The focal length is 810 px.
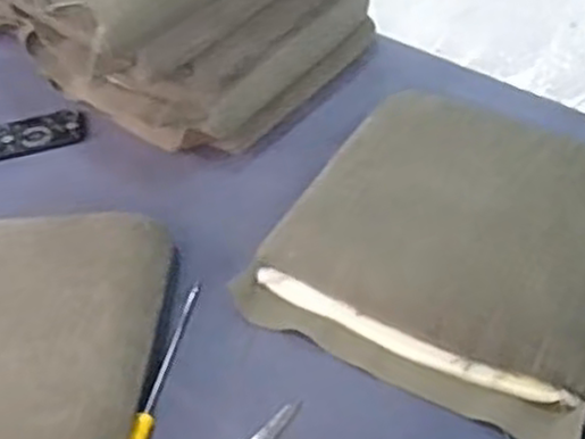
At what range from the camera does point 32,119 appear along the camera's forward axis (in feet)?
4.489

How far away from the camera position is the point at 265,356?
3.220 feet

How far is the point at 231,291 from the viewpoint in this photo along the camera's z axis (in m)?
1.048

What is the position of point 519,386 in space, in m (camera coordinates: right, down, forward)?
(0.255, 0.187, 0.890)

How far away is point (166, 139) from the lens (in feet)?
4.253

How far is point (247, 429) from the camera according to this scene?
921 millimetres

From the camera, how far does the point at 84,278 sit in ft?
3.302

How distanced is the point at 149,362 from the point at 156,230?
0.579 feet

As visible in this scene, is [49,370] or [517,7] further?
[517,7]

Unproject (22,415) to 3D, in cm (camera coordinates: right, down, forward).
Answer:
(-27.7, 20.2, 88.6)

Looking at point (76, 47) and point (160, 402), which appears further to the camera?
point (76, 47)

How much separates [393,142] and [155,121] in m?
0.350

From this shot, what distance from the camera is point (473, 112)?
1120 millimetres

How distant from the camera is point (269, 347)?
98.9 centimetres

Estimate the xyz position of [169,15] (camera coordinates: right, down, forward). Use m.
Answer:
(-0.161, -0.272, 1.099)

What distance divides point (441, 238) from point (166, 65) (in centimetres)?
44.7

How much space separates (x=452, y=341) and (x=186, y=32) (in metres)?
0.557

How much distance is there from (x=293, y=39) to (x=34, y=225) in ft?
1.552

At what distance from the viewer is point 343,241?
40.79 inches

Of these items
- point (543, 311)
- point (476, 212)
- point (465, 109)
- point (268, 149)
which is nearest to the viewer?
point (543, 311)

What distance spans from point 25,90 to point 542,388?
38.46 inches

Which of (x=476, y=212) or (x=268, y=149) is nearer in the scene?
(x=476, y=212)

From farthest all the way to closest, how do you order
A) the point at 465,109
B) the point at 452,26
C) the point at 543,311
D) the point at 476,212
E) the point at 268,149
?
the point at 452,26, the point at 268,149, the point at 465,109, the point at 476,212, the point at 543,311
